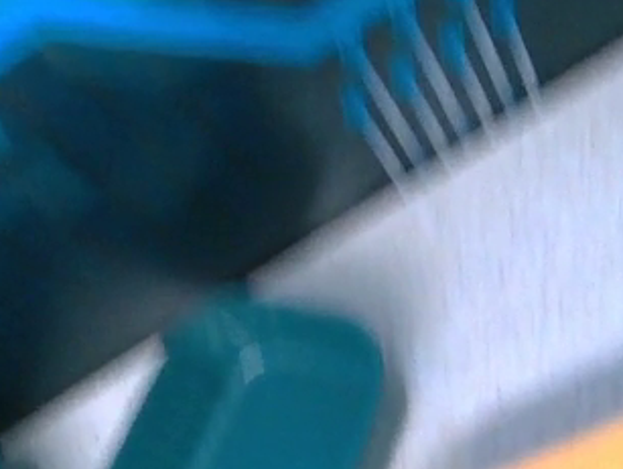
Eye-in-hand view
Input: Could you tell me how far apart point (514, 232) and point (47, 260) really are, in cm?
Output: Best guess: 30.7 cm.
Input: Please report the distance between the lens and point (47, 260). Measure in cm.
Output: Around 53.4 cm.
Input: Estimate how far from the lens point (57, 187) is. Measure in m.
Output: Roughly 0.500 m from the viewpoint.
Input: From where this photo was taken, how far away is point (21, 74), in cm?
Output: Close to 44.7 cm.
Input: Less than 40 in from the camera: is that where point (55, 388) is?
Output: Yep
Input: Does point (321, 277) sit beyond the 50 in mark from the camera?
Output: Nope
